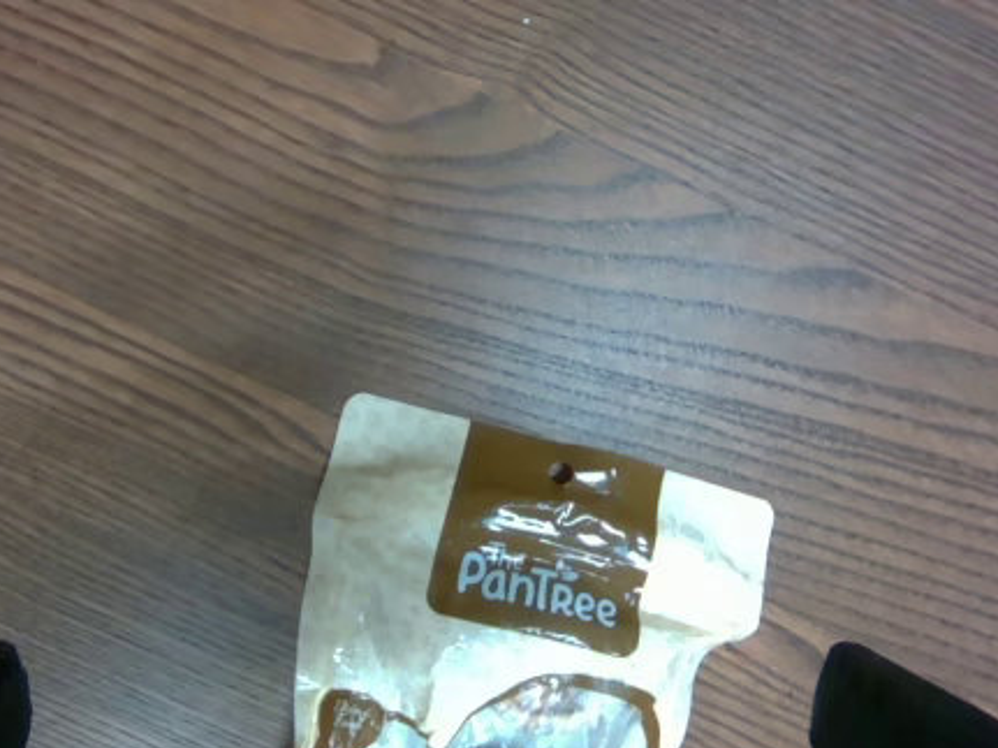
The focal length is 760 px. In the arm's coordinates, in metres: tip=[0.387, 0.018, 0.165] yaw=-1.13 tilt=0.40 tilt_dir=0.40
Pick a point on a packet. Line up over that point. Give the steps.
Packet: at (538, 568)
Where the gripper would land: (399, 488)
Offset right in the image ≈ 0.045 m
Offset up in the image ≈ -0.024 m
Image right, in the arm's axes = (cos(yaw), sin(yaw)) = (cos(-1.13), sin(-1.13)) = (0.427, -0.904)
Image up, in the arm's axes = (-sin(yaw), cos(yaw)) = (0.904, 0.427)
Move = offset right · image right + offset up · image up = 0.045 · (0.427, -0.904) + (-0.024) · (0.904, 0.427) = (-0.002, -0.051) m
New position = tip + move = (0.387, 0.018) + (-0.002, -0.051) = (0.385, -0.033) m
Distance to move = √((-0.002)² + (-0.051)²) = 0.051 m
Already lined up (within 0.02 m)? 0.051 ≥ 0.02, so no
